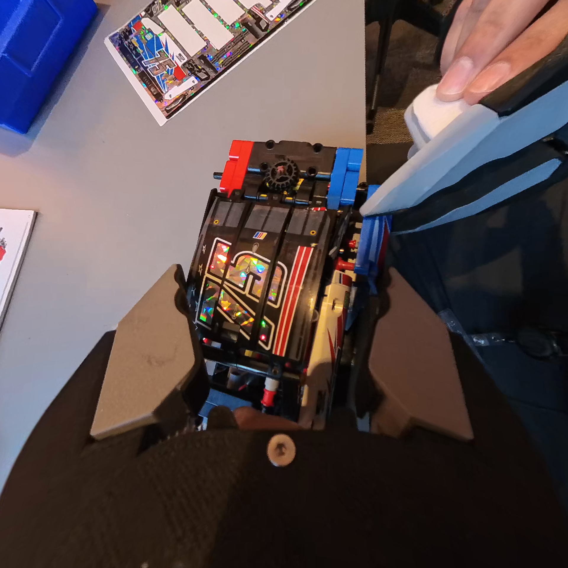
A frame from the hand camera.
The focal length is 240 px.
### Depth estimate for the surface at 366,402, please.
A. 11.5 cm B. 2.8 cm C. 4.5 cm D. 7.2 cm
D.

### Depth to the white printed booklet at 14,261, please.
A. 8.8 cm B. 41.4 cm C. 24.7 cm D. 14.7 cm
C.

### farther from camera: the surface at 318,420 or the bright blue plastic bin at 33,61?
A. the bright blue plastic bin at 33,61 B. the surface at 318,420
A.

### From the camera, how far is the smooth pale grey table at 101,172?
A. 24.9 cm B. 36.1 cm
A.

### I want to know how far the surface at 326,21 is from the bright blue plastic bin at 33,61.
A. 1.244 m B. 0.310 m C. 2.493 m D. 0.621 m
B.

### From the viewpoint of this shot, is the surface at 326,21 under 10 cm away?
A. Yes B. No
B.

